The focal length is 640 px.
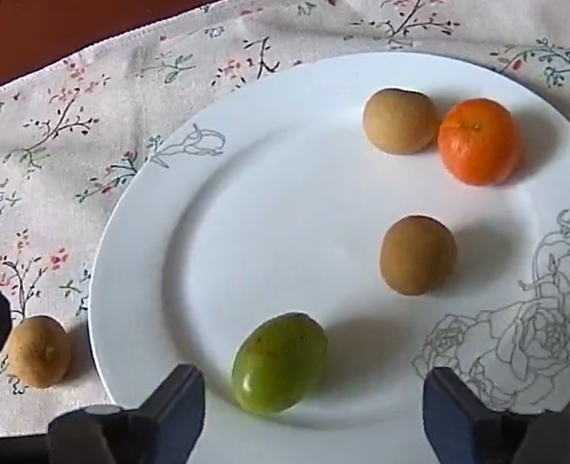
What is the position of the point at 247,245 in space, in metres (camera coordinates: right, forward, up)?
(-0.015, 0.263, -0.005)

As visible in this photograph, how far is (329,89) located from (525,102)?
9.0 cm

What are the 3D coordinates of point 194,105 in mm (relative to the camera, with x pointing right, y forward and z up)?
(-47, 331, 65)

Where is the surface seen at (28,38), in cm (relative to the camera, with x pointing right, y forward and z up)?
(-15.9, 36.9, 11.9)

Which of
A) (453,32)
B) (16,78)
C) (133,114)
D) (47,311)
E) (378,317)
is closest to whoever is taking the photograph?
(378,317)

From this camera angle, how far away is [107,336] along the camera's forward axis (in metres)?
0.242

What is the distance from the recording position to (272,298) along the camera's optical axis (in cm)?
24.5

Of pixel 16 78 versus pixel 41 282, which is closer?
pixel 41 282

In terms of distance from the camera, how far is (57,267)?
0.955ft

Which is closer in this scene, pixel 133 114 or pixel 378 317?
pixel 378 317

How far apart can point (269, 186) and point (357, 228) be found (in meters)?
0.046

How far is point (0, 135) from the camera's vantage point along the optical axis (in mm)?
370

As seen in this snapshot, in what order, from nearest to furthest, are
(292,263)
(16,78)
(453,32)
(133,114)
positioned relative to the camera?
1. (292,263)
2. (453,32)
3. (133,114)
4. (16,78)

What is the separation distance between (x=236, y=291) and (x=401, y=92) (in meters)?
0.103

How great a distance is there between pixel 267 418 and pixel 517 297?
95 mm

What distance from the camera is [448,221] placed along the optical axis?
0.243 metres

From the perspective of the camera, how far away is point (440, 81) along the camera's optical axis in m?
0.276

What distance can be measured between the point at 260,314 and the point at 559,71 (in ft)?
0.555

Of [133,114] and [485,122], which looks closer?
[485,122]

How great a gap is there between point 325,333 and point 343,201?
0.228 feet

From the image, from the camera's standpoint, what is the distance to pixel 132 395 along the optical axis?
22.4 centimetres

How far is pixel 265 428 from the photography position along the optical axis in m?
0.209

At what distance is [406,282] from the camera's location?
222mm
